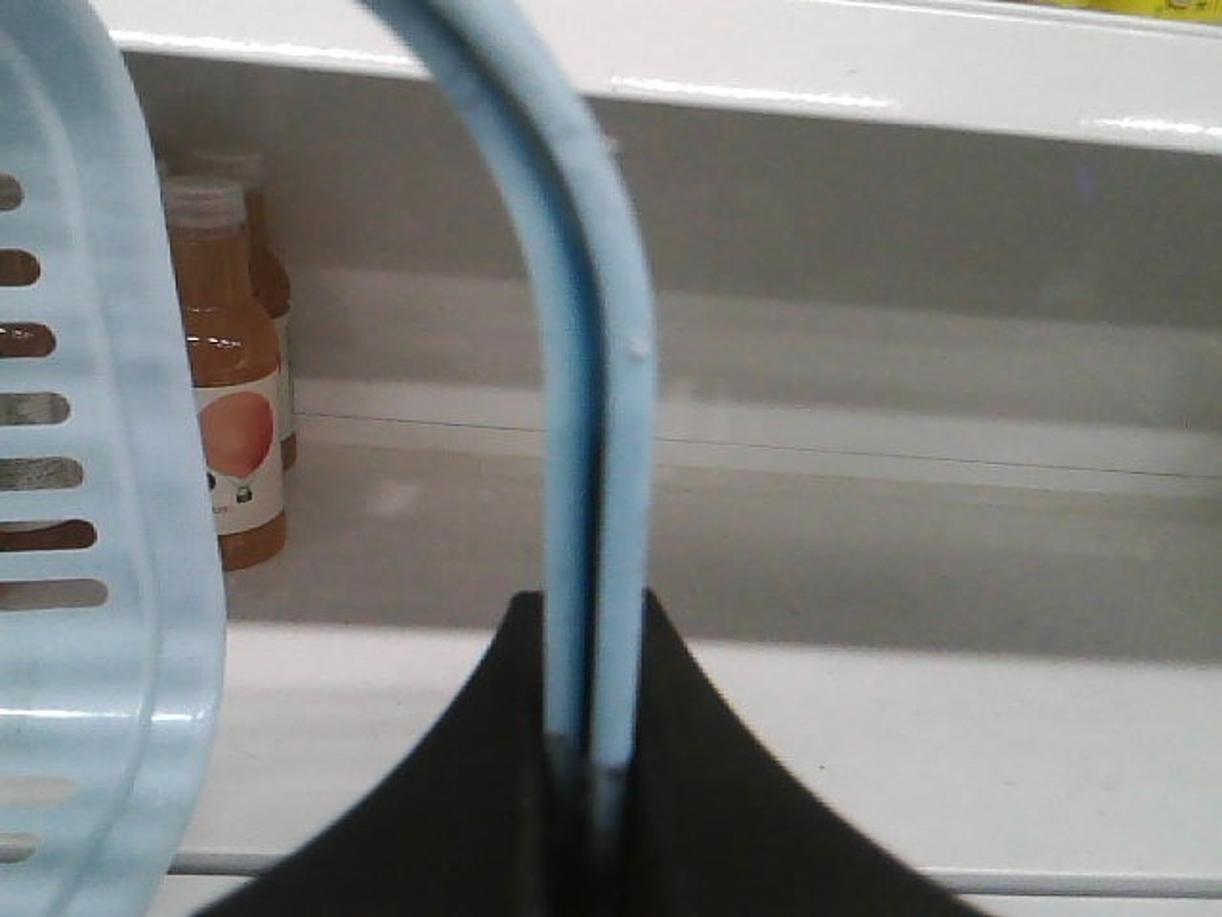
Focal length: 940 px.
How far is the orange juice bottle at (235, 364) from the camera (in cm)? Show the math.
Physical size ~ 19.6 cm
Endpoints: (205, 176), (266, 558)
Size in pixels = sqrt((266 - 205)**2 + (558 - 176)**2) = 387 px
Distance = focal length * physical size / size in pixels = 940 * 19.6 / 387 = 47.6 cm
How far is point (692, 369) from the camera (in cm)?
63.0
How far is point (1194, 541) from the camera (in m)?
0.631
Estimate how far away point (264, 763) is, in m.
0.379
